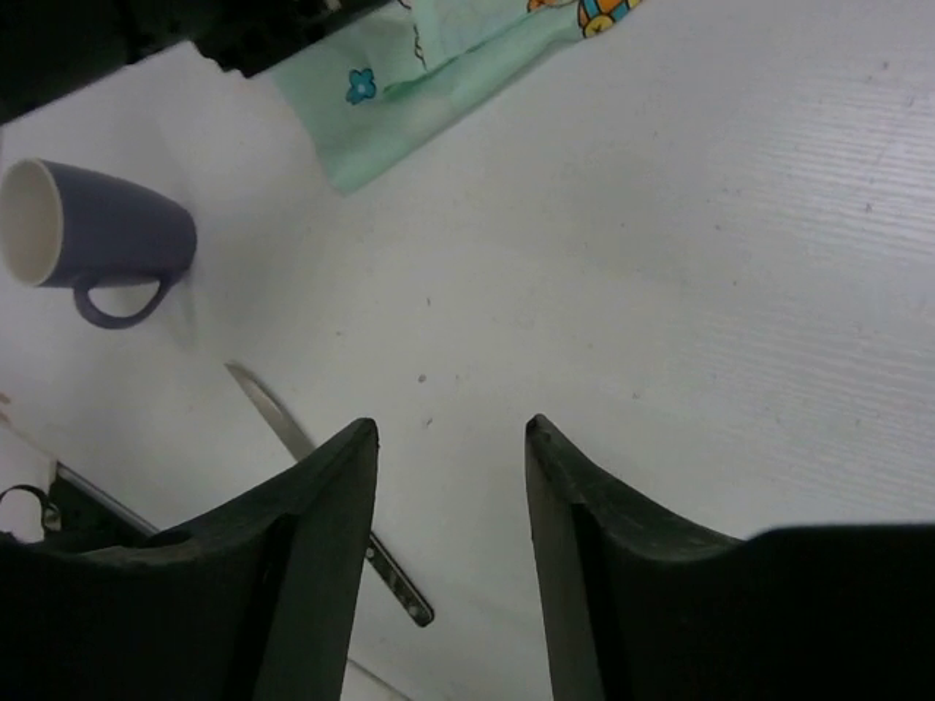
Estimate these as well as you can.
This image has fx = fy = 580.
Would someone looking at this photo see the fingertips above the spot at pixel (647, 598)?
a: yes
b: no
a

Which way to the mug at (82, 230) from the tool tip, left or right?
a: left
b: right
a

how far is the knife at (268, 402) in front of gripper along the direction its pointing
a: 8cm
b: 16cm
b

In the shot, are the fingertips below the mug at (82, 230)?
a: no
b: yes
b

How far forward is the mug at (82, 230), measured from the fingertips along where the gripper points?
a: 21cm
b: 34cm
a

